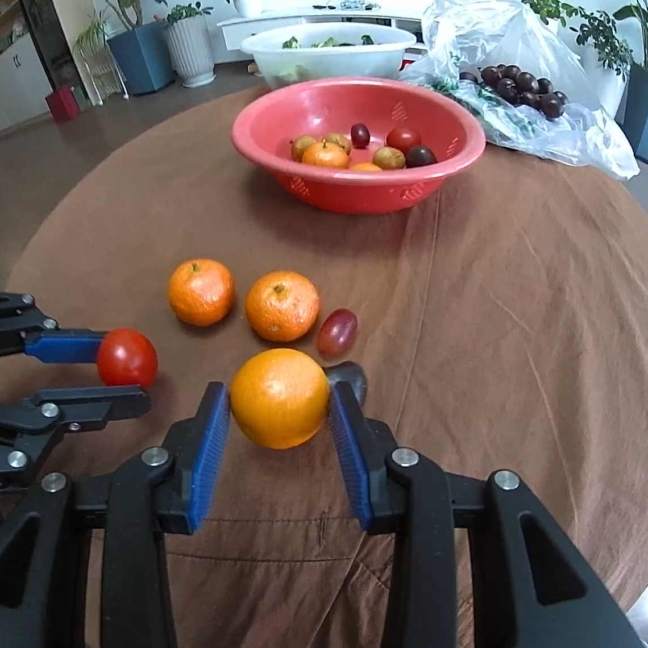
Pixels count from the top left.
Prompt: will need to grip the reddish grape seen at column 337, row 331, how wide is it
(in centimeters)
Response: 1.9 cm

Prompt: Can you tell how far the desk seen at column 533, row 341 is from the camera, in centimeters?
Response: 16.3 cm

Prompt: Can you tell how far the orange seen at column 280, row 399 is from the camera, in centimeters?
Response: 11.1 cm

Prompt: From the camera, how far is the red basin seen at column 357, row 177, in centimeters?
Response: 17.8 cm

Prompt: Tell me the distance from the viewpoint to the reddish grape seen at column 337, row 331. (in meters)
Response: 0.174 m

